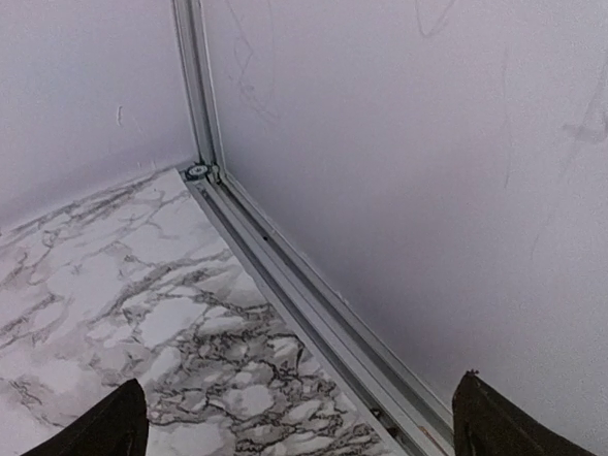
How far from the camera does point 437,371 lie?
22.1 cm

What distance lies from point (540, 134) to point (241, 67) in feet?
0.989

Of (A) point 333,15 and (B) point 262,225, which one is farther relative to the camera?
(B) point 262,225

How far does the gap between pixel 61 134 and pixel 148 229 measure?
0.201 metres

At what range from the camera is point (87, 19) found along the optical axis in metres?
0.330

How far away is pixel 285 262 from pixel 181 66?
30.6cm

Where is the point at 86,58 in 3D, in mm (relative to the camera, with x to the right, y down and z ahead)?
(-274, -214, 355)

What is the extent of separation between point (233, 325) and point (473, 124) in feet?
0.673

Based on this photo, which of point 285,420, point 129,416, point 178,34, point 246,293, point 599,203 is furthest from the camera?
point 178,34

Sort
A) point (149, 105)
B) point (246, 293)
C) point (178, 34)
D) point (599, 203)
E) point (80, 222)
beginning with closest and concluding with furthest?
point (599, 203)
point (246, 293)
point (80, 222)
point (178, 34)
point (149, 105)

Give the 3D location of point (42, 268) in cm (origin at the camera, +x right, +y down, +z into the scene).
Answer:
(-27.7, 4.4, 30.7)

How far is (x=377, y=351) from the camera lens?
24.3 centimetres

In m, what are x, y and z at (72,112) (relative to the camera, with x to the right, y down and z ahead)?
(-0.301, -0.149, 0.380)

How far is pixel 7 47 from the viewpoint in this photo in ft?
0.941

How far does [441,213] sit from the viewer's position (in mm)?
182

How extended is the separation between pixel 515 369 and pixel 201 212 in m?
0.324

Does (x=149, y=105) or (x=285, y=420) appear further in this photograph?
(x=149, y=105)

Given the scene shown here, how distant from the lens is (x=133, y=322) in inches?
10.03

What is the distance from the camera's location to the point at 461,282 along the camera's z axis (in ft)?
0.594

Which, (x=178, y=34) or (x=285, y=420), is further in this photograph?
(x=178, y=34)

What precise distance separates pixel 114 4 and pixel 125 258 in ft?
1.032

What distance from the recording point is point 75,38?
0.335 metres

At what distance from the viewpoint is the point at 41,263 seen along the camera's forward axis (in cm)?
31.4
